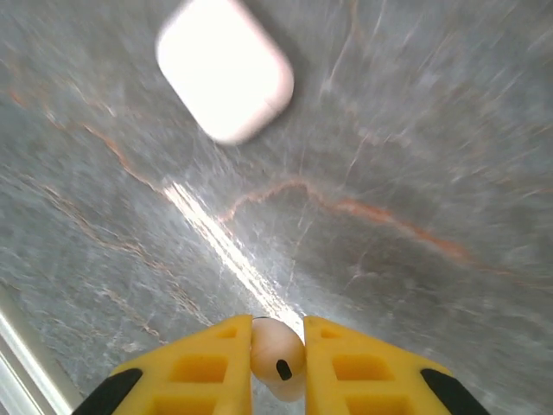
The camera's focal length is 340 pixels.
> Checking: how far is the surface at 277,374 from my camera right now? Use a full sentence.
The camera sees the surface at 277,374 at a depth of 8.3 centimetres.
> The surface at 126,168 or the grey tabletop at pixel 415,173, which one's closer? Use a full sentence.
Looking at the grey tabletop at pixel 415,173 and the surface at 126,168, what sits nearer the lens is the grey tabletop at pixel 415,173.
> How far does the camera sit from the surface at 421,307? Use a full sentence.
The camera sees the surface at 421,307 at a depth of 13.4 centimetres.
> Depth-wise, the surface at 66,202 or the surface at 317,210: which comes first? Use a full sentence.
Of the surface at 66,202 and the surface at 317,210, the shallower in depth is the surface at 317,210.
> Guess how far the surface at 508,44 is from the lens. Use a full sentence.
Relative to the camera, the surface at 508,44 sits at a depth of 12.3 centimetres.
> How far is the grey tabletop at pixel 415,173 away from the surface at 66,202? Use a full sentence.
Measured point to point, the grey tabletop at pixel 415,173 and the surface at 66,202 are 17.5 centimetres apart.
